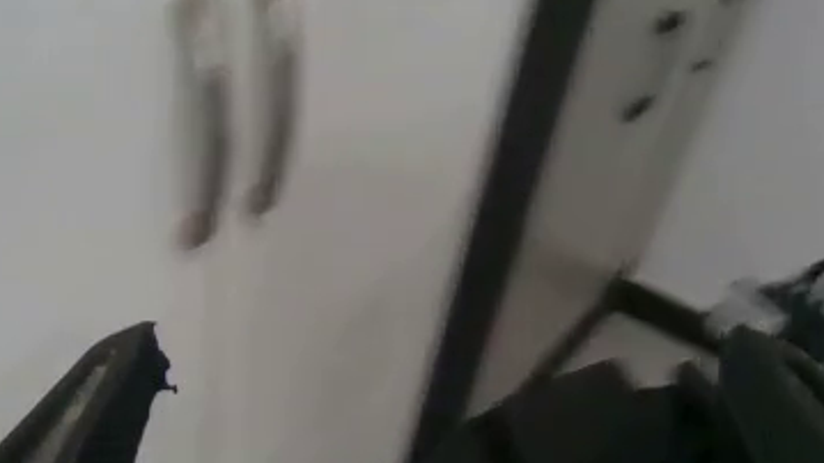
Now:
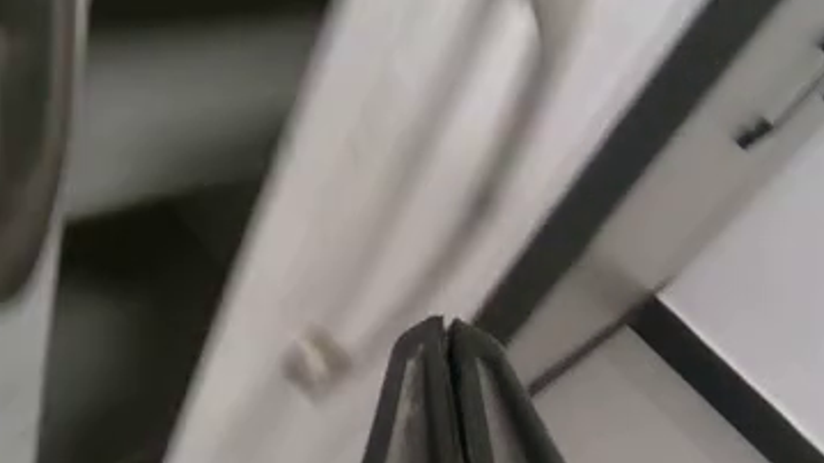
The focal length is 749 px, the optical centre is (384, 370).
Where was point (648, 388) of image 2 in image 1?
[651, 350]
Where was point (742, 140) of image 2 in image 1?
[630, 115]
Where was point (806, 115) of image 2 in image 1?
[686, 86]
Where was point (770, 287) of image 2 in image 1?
[721, 233]
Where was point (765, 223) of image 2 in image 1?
[697, 182]
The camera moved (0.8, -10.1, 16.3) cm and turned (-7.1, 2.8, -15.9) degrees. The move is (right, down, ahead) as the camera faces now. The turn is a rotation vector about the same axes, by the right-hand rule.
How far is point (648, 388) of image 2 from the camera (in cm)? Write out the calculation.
Match in image 1: (651, 350)
Lens distortion: small
With the camera's turn undone = (651, 350) rotated by (7.1, -2.8, 15.9) degrees = (620, 327)
Shift in y = 327 − 388 = -61 px
Pixels from centre = 327 − 370 = -43 px
Depth = (focal length × move down − pixels from centre × move ahead) / shift = (749 × (-10.1) − (-43) × 16.3) / (-61) = (-7564.9 − (-700.9)) / (-61) = -6864 / (-61) = 112.5 cm
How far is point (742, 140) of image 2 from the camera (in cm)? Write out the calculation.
Match in image 1: (630, 115)
Lens distortion: small
With the camera's turn undone = (630, 115) rotated by (7.1, -2.8, 15.9) degrees = (675, 89)
Shift in x = 675 − 742 = -67 px
Pixels from centre = 675 − 384 = 291 px
Depth = (focal length × move right − pixels from centre × move ahead) / shift = (749 × 0.8 − 291 × 16.3) / (-67) = (599.2 − 4743.3) / (-67) = -4144.1 / (-67) = 61.9 cm
